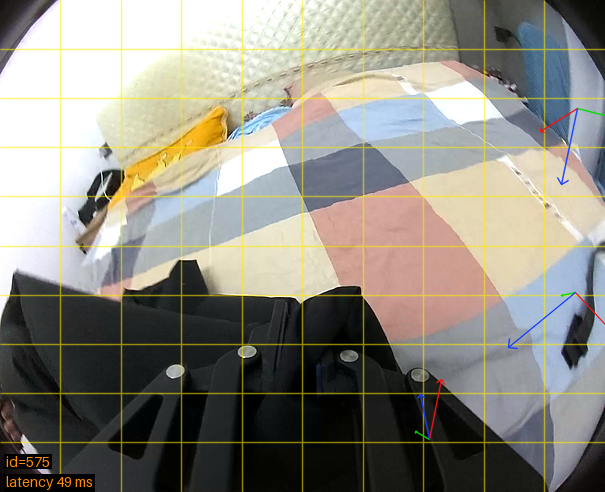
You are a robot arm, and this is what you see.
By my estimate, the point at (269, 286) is 31.4 centimeters from the camera.
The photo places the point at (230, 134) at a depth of 81.9 centimeters.
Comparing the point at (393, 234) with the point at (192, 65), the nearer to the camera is the point at (393, 234).
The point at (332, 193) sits 38.6 centimeters from the camera.
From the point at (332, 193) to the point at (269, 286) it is 18.8 centimeters.
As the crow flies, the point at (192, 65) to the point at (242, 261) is 88.0 centimeters.
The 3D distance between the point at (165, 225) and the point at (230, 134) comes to 49.2 centimeters.
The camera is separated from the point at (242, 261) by 35.9 centimeters.
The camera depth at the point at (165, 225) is 53.2 centimeters.
